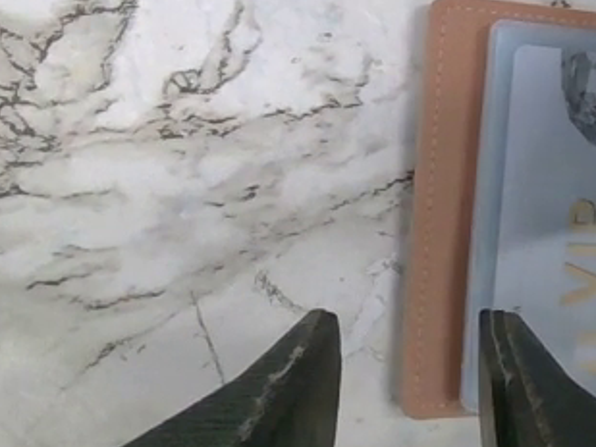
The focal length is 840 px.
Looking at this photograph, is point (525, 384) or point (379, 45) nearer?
point (525, 384)

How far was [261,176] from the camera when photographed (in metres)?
0.204

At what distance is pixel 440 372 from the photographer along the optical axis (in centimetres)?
21.0

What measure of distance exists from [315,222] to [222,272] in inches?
0.99

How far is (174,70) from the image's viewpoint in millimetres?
200

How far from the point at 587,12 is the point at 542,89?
0.026 m

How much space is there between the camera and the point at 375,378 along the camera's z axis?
213 millimetres

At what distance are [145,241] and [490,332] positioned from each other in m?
0.102

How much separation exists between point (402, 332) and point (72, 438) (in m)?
0.082

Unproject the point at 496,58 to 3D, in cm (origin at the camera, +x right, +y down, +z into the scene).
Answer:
(4.7, -3.9, 19.5)

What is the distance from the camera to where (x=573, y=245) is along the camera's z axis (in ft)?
0.657

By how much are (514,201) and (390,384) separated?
0.057 m

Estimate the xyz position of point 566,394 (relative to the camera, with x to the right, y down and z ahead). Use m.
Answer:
(0.032, 0.021, 0.097)

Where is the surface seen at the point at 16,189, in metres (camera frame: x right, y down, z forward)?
(-0.062, -0.008, 0.202)

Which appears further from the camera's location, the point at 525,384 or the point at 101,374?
the point at 101,374

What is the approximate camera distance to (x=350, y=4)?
0.200m

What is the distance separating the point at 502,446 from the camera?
0.330 ft

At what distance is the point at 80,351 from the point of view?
0.208 m

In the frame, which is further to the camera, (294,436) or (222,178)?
(222,178)

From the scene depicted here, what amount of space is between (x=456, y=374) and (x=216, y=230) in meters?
0.070

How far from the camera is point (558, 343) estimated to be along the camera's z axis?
0.202 metres
